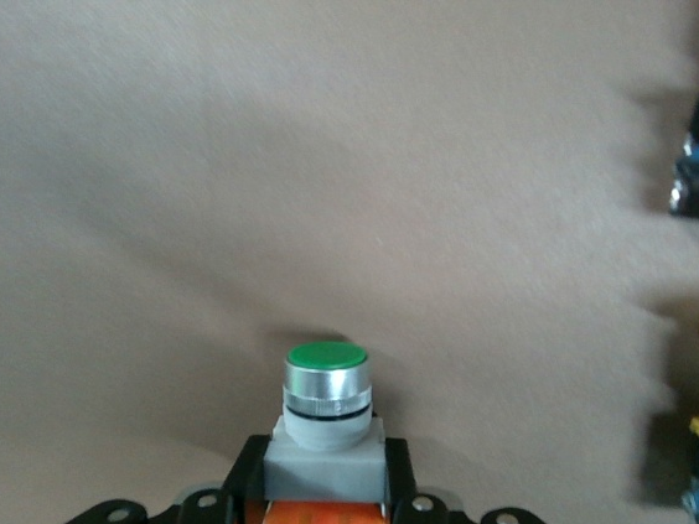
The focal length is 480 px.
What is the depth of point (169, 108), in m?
0.149
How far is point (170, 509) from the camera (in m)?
0.122
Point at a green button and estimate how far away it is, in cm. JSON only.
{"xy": [316, 356], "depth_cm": 14.9}
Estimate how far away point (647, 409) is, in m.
0.164
